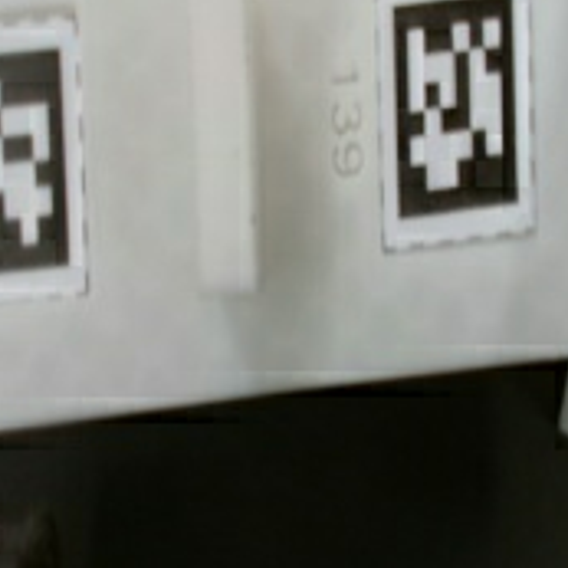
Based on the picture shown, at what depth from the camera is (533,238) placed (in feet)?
0.297

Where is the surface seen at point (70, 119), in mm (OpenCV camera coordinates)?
(-37, -16, 90)

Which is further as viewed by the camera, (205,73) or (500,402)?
(500,402)

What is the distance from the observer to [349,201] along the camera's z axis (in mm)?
90

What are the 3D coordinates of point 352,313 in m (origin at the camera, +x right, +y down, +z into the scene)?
(0.012, 0.003, 0.091)

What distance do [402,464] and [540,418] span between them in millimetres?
27

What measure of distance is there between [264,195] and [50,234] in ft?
0.122

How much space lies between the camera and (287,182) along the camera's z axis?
0.296ft

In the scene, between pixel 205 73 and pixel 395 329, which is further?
pixel 395 329

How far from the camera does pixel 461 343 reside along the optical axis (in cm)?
9.1

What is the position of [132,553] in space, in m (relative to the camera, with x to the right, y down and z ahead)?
(-0.029, 0.029, 0.100)

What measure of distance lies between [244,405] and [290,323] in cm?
1.5

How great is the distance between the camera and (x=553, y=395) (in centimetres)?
10.0

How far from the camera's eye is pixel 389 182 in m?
0.090

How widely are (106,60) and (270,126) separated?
2.8 cm

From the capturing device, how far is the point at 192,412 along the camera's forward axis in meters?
0.099

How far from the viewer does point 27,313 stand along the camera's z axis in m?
0.092

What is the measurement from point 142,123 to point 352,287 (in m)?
0.040

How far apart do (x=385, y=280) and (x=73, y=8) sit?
59 millimetres

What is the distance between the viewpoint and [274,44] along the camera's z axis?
8.9cm
